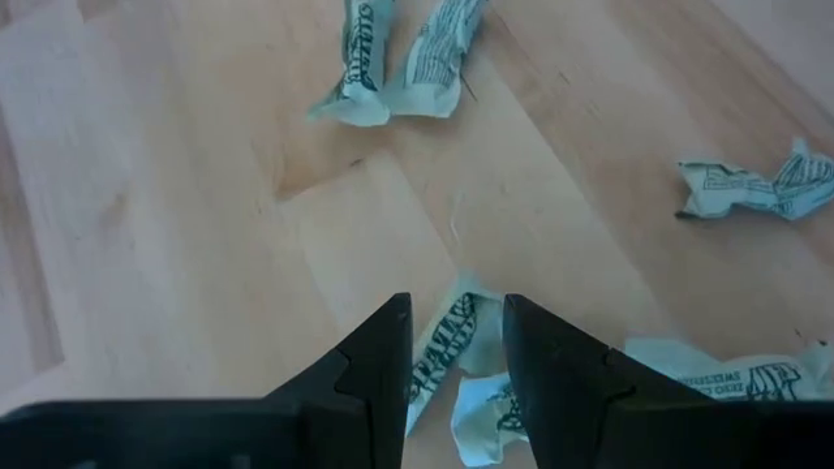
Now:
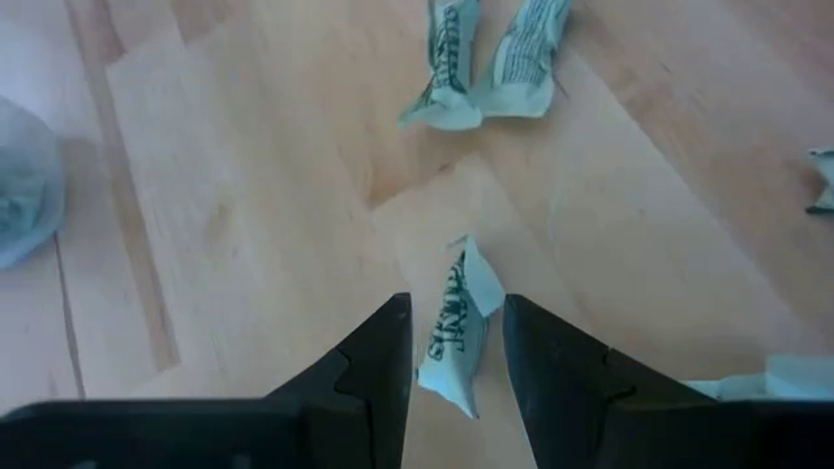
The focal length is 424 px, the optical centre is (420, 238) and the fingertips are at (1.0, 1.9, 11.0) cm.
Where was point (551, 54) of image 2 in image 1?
[462, 57]
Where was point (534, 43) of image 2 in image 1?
[445, 45]
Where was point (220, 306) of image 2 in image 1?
[113, 301]
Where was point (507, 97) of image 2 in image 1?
[416, 96]
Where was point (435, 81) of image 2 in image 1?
[347, 76]
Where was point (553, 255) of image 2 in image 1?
[456, 250]
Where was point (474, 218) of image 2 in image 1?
[384, 213]
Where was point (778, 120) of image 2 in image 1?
[656, 133]
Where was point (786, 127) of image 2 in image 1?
[662, 139]
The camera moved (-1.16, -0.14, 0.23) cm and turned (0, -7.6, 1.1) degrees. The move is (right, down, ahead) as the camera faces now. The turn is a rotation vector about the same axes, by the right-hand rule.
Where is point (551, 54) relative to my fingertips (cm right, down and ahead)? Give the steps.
Match in image 1: (462, 57)
Lens distortion: small
With the camera's turn undone = (462, 57) rotated by (0, 7.6, -1.1) degrees = (516, 52)
Parallax in x = 516 − 551 = -35 px
Pixels from centre = 516 − 420 = 96 px
Depth = (focal length × move right − pixels from centre × move ahead) / parallax = (424 × (-1.16) − 96 × 0.23) / (-35) = (-491.84 − 22.08) / (-35) = -513.92 / (-35) = 14.7 cm
Right of the camera = (x − centre x) × depth / focal length = (551 − 420) × 14.7 / 424 = 4.5 cm
Down from the camera = (y − centre y) × depth / focal length = (54 − 238) × 14.7 / 424 = -6.4 cm
Offset = (right, down, depth) − fingertips = (4.5, -6.4, 14.7) − (1.0, 1.9, 11.0) = (3.5, -8.3, 3.7) cm
Between the fingers? no
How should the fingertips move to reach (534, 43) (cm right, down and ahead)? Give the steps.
Match in image 1: (445, 45)
Lens distortion: small
With the camera's turn undone = (445, 45) rotated by (0, 7.6, -1.1) degrees = (498, 41)
Parallax in x = 498 − 534 = -36 px
Pixels from centre = 498 − 420 = 78 px
Depth = (focal length × move right − pixels from centre × move ahead) / parallax = (424 × (-1.16) − 78 × 0.23) / (-36) = (-491.84 − 17.94) / (-36) = -509.78 / (-36) = 14.2 cm
Right of the camera = (x − centre x) × depth / focal length = (534 − 420) × 14.2 / 424 = 3.8 cm
Down from the camera = (y − centre y) × depth / focal length = (43 − 238) × 14.2 / 424 = -6.5 cm
Offset = (right, down, depth) − fingertips = (3.8, -6.5, 14.2) − (1.0, 1.9, 11.0) = (2.8, -8.4, 3.2) cm
Between the fingers? no
